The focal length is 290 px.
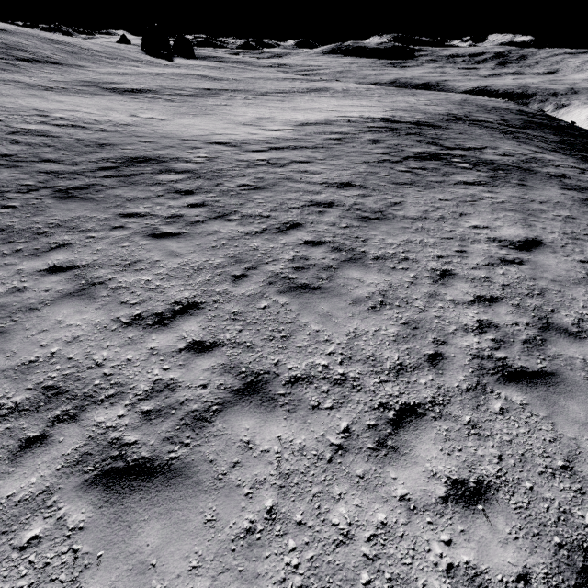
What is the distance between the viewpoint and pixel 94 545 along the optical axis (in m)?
2.92

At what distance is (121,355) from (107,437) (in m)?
1.36

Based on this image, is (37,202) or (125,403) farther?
(37,202)

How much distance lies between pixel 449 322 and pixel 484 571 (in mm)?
3690

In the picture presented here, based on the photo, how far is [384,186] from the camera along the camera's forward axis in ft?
37.4

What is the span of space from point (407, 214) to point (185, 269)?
7.03 m

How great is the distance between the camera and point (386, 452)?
3.73 metres

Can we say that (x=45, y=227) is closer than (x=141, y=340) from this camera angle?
No

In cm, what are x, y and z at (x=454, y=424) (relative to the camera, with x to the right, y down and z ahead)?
(221, 180, 405)

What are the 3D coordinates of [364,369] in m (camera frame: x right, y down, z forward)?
(1.12, 1.21, 4.70)

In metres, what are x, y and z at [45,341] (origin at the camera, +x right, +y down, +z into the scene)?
(-4.10, 0.78, 4.86)

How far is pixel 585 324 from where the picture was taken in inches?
230

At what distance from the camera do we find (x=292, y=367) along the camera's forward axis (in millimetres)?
4668

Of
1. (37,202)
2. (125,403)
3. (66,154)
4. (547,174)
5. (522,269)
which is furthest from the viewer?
(547,174)

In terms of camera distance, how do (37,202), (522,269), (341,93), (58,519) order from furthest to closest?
1. (341,93)
2. (37,202)
3. (522,269)
4. (58,519)

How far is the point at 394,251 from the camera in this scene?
25.0 ft

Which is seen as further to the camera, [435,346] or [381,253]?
[381,253]

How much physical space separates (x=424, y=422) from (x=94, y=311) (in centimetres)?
583

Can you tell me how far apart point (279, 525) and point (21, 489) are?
2884 mm

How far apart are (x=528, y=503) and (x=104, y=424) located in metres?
5.23

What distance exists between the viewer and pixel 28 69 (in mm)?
28297

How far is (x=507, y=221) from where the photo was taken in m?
9.59

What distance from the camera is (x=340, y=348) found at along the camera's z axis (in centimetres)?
502
